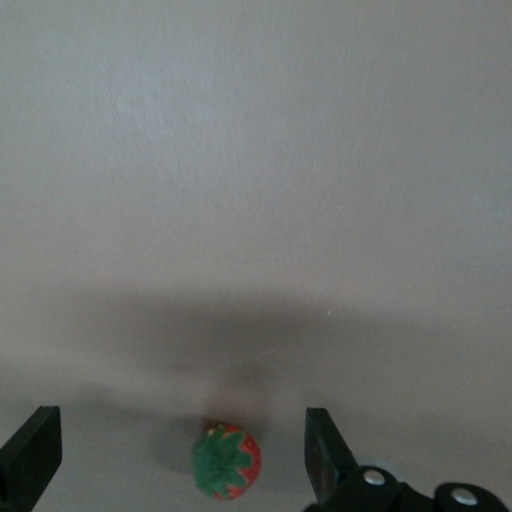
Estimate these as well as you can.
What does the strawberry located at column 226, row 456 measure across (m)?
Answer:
0.031 m.
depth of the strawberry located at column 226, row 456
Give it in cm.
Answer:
17.7 cm.
